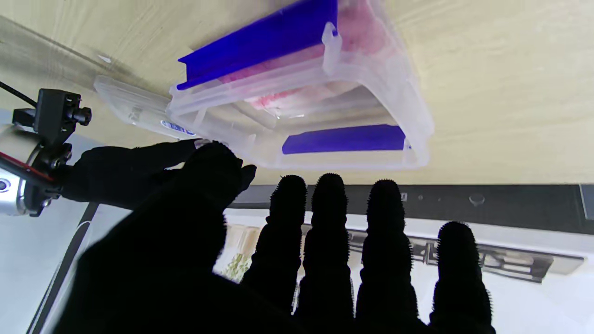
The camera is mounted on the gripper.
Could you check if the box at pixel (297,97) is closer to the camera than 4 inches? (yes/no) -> No.
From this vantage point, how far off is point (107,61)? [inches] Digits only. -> 11.2
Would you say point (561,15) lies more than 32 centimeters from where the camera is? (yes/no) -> No.
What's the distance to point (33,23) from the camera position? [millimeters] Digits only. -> 245
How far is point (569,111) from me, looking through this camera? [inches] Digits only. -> 8.3
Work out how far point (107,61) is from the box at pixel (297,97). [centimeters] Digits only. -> 22.1
